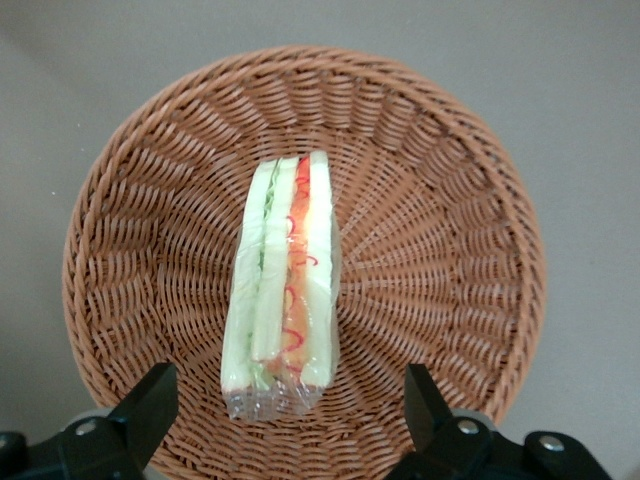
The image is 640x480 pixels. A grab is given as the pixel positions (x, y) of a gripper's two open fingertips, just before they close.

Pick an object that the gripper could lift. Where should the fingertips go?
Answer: [[192, 302], [374, 286]]

